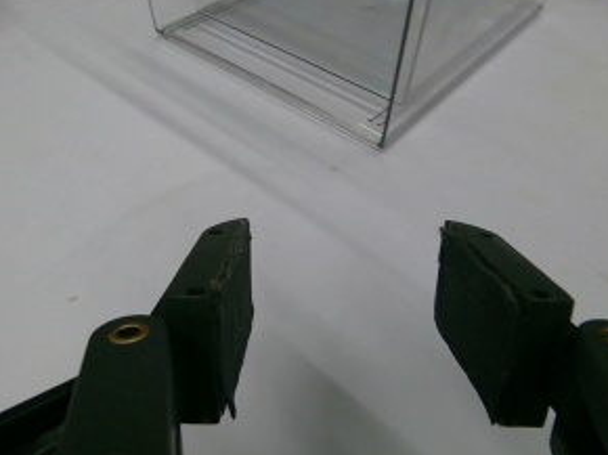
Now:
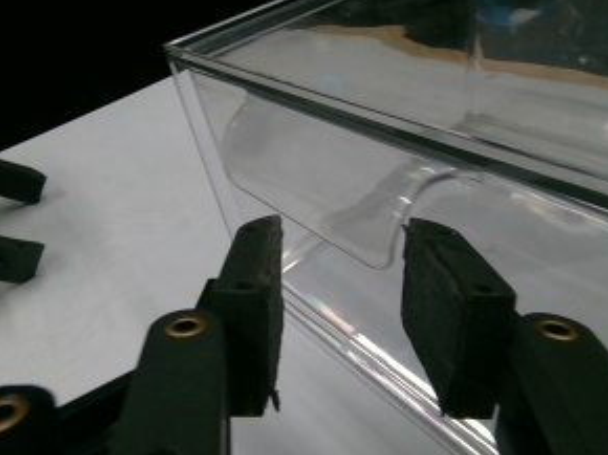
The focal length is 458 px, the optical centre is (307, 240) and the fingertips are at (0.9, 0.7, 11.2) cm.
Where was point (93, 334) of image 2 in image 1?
[15, 64]
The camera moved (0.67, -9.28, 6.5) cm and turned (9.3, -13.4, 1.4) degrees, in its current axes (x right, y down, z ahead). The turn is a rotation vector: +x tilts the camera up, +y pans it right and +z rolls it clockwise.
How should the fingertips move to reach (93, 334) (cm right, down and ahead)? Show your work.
In image 1: (15, 64)
Lens distortion: small
Corrected for the turn = (15, 64) rotated by (-9.3, 13.4, -1.4) degrees = (154, 164)
Disparity in y = 164 - 334 = -170 px
Pixels from centre = 164 - 240 = -76 px
Depth = (focal length × move down - pixels from centre × move ahead) / disparity = (458 × (-9.28) - (-76) × 6.5) / (-170) = (-4250.24 - (-494)) / (-170) = -3756.24 / (-170) = 22.1 cm
Right of the camera = (x - centre x) × depth / focal length = (93 - 307) × 22.1 / 458 = -10.3 cm
Down from the camera = (y - centre y) × depth / focal length = (334 - 240) × 22.1 / 458 = 4.5 cm
From the fingertips = (right, down, depth) - fingertips = (-10.3, 4.5, 22.1) - (0.9, 0.7, 11.2) = (-11.2, 3.8, 10.9) cm
If I closed now, would that point be between the fingertips? no
